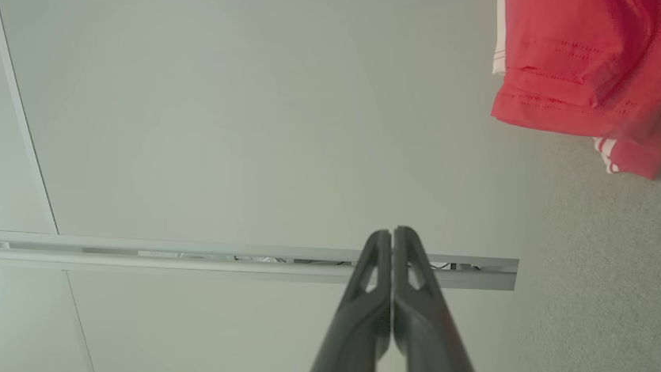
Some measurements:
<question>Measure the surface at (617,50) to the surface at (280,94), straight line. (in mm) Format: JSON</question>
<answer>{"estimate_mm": 613}</answer>
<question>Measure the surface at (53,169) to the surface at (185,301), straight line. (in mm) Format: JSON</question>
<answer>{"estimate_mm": 370}</answer>
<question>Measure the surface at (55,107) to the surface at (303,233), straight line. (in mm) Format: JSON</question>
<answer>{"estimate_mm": 531}</answer>
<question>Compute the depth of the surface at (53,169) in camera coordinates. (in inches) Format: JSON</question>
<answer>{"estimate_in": 34.0}</answer>
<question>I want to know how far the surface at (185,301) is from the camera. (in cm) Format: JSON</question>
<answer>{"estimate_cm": 87.7}</answer>
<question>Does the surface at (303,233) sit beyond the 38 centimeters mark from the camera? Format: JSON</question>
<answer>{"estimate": true}</answer>
